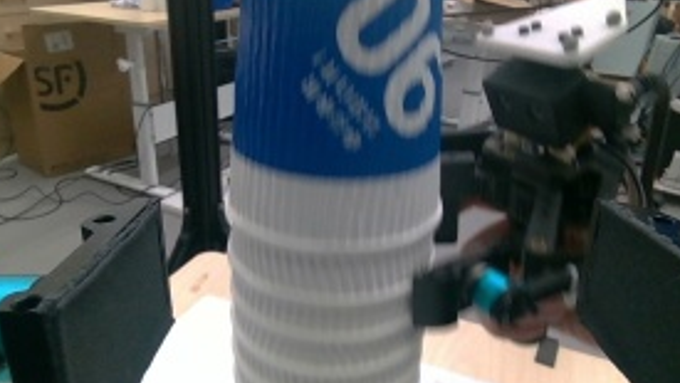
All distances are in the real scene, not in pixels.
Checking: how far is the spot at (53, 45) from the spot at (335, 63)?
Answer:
Around 240.7 centimetres, point to point.
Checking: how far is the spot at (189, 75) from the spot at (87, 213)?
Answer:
Around 106.0 centimetres, point to point.
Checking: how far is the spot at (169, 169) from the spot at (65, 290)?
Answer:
Around 247.8 centimetres, point to point.
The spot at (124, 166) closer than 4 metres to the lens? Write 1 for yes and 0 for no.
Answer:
1
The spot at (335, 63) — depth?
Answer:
Roughly 15.0 centimetres.
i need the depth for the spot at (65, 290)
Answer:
6.3 centimetres.
